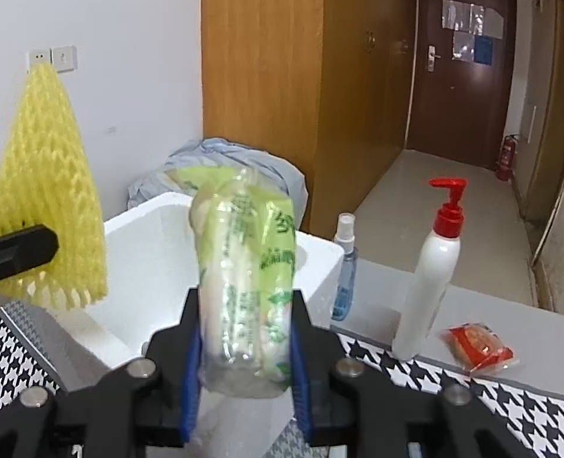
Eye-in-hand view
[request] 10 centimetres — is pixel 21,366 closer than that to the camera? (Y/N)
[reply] N
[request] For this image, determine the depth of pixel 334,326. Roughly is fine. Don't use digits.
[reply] Forty-two centimetres
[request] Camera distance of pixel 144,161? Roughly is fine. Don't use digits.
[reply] One hundred forty-one centimetres
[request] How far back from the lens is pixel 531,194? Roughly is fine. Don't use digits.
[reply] Two hundred twenty-six centimetres
